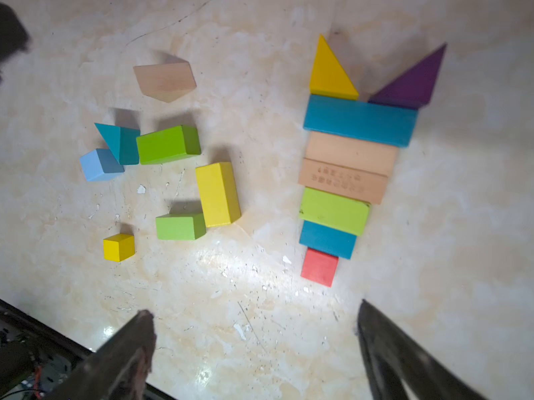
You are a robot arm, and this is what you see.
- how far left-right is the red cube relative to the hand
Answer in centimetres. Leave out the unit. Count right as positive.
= 6.1
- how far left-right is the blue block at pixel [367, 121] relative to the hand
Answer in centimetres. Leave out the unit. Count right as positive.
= 9.4
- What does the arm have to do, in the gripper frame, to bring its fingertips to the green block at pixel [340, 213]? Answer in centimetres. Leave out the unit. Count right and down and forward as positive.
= [7.7, 2.1, 11.7]
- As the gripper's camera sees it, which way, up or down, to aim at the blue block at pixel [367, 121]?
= up
